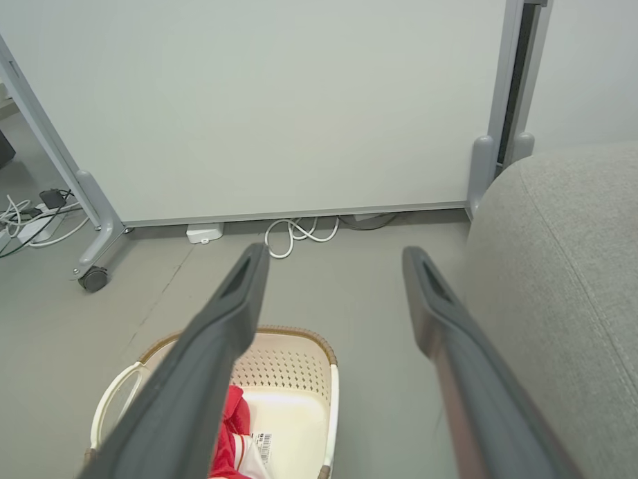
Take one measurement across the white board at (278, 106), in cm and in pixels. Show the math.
Physical span ~ 95.7 cm
Endpoints: (43, 106), (490, 106)
Apparent span = 490 - 43 = 447 px
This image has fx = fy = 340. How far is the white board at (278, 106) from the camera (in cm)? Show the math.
Distance from the camera = focal length * physical span / apparent span = 340 * 95.7 / 447 = 72.8 cm
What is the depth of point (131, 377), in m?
0.461
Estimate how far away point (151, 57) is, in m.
0.645
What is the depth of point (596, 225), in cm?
29.9
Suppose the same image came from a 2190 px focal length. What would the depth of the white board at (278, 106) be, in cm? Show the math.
Distance from the camera = focal length * physical span / apparent span = 2190 * 95.7 / 447 = 468.9 cm
